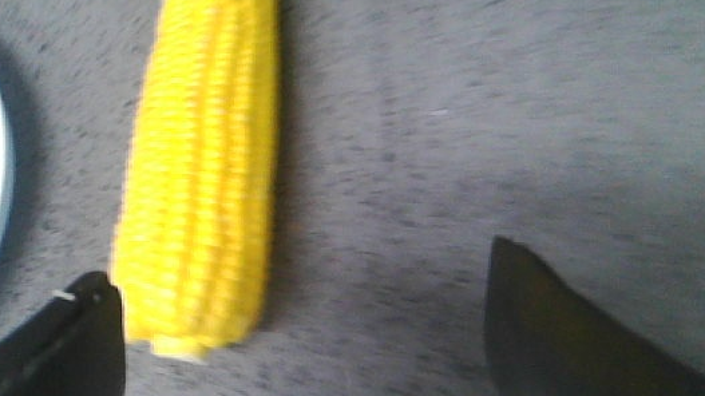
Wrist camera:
Please estimate how far the corn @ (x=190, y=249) lies ahead of the gripper tips along its pointing axis. (Unit: m) Number only.
0.078
I'm aiming for the corn: left or right from here?
left
